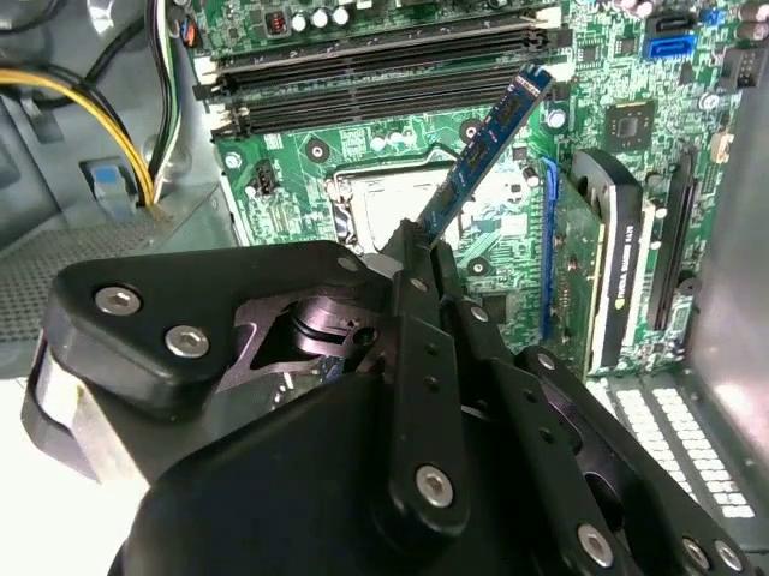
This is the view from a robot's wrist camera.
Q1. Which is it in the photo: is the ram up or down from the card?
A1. up

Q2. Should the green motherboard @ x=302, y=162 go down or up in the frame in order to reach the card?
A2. down

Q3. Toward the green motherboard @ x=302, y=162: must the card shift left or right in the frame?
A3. left

